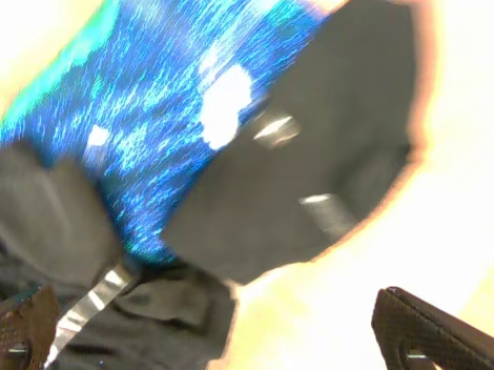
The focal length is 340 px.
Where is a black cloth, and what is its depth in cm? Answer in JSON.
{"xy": [242, 229], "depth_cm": 20.7}
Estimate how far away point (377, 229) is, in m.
0.306
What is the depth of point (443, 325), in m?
0.068
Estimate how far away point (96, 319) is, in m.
0.205
